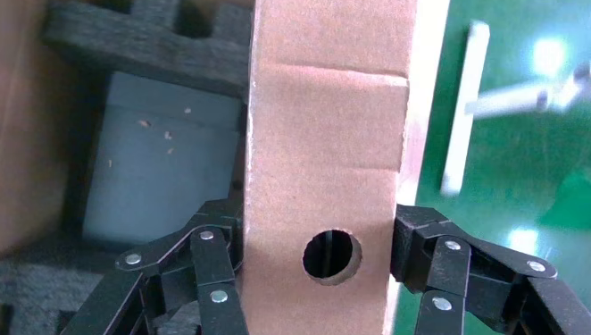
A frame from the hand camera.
camera-to-box located at (325, 138) distance: 12.1cm
depth reading for the point at (360, 326): 13.0cm
the foam located at (146, 36) z distance from camera: 36.3cm
the box located at (325, 138) / the point at (400, 138) distance: 2.4cm
the point at (400, 138) z distance from camera: 12.4cm
the point at (294, 326) camera depth: 12.8cm
